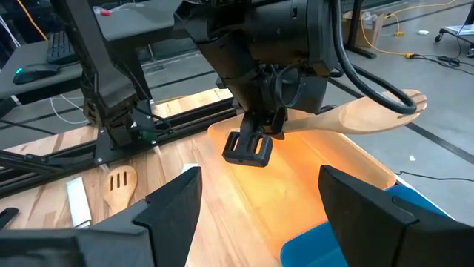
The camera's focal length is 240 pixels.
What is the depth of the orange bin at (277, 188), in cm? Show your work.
Real size ≈ 19.4 cm
Opposite edges: (248, 209), (358, 146)
Size in pixels = √((358 - 248)² + (209 - 146)²) = 127 px
Distance = focal length × real size / size in pixels = 240 × 19.4 / 127 = 36.7 cm
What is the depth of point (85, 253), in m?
0.04
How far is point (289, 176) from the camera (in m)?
0.41
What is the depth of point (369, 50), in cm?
281.3
